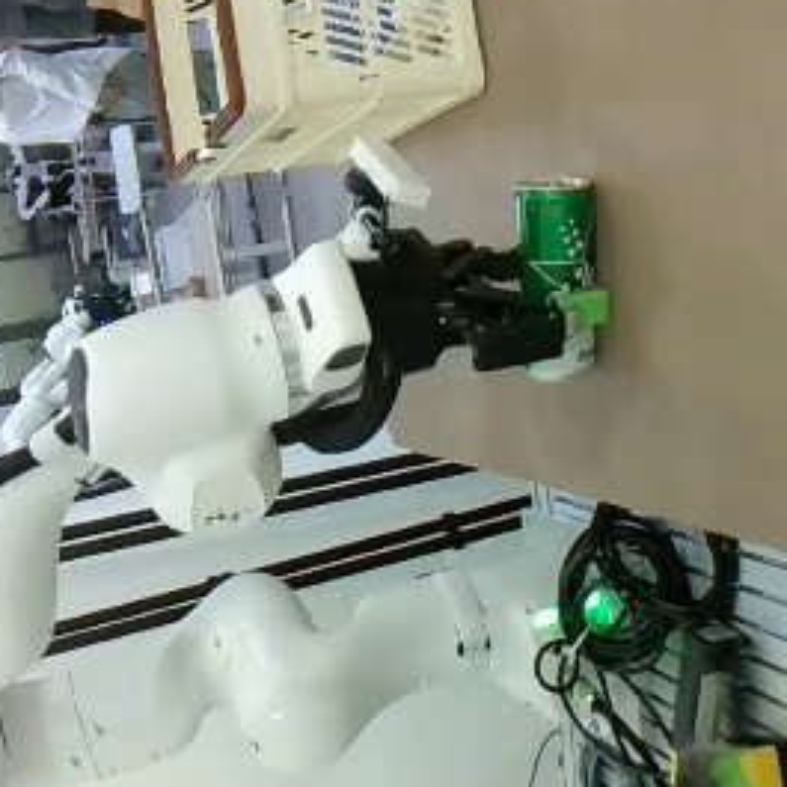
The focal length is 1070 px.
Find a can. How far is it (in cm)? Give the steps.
Location: (556, 206)
Opposite edges: (521, 277), (595, 277)
Size in the image = 595 - 521 = 74 px
Physical size ≈ 5.1 cm
Distance from the camera = focal length × physical size / size in the image = 1070 × 5.1 / 74 = 73.7 cm
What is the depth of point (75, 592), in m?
1.666
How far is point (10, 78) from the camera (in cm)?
357.1
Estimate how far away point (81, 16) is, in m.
3.070
